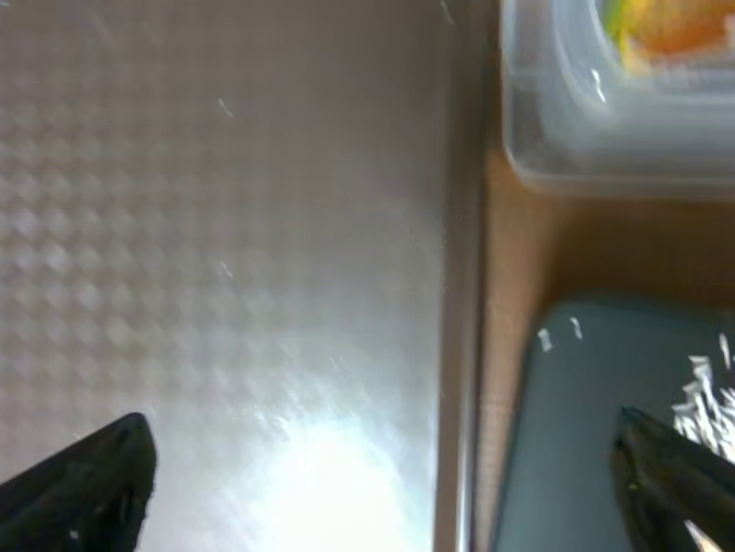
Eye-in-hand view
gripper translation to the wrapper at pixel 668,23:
0.103 m right / 0.079 m up / 0.122 m forward
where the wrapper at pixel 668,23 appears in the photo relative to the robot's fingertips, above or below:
above
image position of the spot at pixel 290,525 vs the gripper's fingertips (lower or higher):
lower
